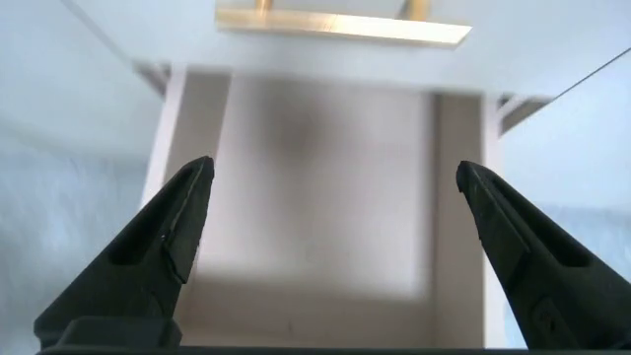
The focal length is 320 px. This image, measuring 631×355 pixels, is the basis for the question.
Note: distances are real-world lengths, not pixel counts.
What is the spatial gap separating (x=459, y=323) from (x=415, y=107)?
0.298 m

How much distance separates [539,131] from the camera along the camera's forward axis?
39.7 centimetres

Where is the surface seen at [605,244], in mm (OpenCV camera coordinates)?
(701, 163, 769)

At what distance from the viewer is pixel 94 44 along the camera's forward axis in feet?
0.948

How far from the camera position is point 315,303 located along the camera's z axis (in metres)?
0.431

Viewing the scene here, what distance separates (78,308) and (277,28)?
0.747ft

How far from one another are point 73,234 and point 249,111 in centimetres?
65.6

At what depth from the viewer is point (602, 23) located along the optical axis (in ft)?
0.735

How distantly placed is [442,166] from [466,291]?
0.520ft

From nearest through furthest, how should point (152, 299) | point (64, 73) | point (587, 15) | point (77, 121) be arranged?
point (152, 299), point (587, 15), point (64, 73), point (77, 121)

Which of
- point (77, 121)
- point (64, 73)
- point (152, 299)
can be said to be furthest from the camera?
point (77, 121)

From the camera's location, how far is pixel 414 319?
418 millimetres

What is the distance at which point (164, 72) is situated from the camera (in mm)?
326

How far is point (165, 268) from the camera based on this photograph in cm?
8.3

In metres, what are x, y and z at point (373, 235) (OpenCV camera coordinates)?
(0.083, 0.083, 0.455)

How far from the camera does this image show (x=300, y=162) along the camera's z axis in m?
0.487

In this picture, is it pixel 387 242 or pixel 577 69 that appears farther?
pixel 387 242

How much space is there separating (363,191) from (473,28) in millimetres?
274

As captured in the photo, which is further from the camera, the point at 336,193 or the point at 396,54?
the point at 336,193

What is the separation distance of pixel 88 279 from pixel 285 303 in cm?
39.2

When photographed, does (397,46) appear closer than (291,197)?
Yes

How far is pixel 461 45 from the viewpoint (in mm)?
256

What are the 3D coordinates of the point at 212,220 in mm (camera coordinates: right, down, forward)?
(-146, 63, 462)
